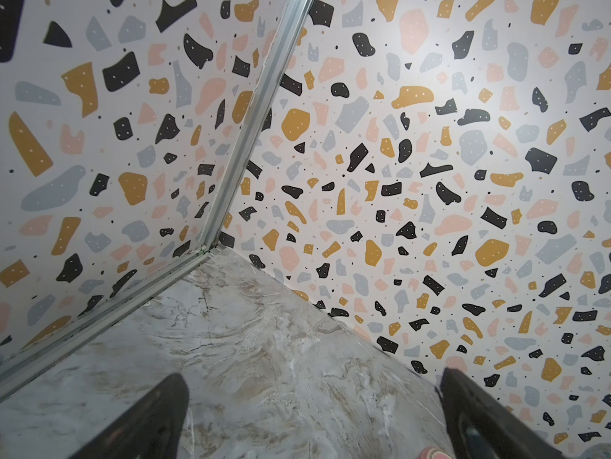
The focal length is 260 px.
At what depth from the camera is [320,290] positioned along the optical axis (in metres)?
0.666

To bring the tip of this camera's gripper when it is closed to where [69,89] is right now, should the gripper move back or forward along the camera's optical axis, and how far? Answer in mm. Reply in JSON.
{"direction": "forward", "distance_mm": 165}

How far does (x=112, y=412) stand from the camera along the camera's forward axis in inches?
11.56

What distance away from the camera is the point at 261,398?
0.387m

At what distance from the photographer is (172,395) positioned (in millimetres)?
84

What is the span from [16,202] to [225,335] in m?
0.308

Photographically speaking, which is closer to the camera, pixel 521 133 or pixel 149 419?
pixel 149 419

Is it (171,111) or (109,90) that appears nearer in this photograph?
(109,90)

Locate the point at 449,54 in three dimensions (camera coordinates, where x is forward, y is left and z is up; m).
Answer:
(0.477, -0.266, 0.301)

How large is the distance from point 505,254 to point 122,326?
0.729m

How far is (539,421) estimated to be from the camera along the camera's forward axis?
0.617 meters

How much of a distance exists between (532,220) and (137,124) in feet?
2.347

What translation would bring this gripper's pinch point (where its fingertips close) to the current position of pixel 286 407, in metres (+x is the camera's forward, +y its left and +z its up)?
(0.303, 0.033, -0.207)

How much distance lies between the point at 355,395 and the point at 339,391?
36 millimetres

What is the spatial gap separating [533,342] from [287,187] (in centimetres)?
67.5

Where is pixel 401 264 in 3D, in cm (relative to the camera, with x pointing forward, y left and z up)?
(60.1, -23.1, -7.9)

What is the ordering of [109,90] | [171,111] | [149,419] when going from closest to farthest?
[149,419] < [109,90] < [171,111]

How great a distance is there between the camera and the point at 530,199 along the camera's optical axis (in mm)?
508

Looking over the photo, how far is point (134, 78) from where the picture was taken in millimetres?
310

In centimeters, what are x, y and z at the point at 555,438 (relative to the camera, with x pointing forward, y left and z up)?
(61.8, -65.2, -50.4)

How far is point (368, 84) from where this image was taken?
0.518 m

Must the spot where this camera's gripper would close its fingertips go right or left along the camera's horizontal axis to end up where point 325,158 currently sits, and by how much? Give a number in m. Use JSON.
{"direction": "right", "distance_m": 0.042}

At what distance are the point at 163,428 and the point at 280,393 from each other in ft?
1.256

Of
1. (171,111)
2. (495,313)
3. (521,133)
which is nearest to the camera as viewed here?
(171,111)

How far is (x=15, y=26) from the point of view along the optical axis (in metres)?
0.208

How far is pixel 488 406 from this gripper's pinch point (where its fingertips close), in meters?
0.055

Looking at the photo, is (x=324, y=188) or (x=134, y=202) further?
(x=324, y=188)
